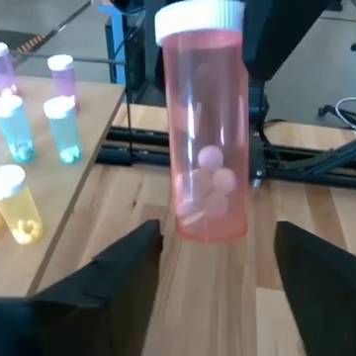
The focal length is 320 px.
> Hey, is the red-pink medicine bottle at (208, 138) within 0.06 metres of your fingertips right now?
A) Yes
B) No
A
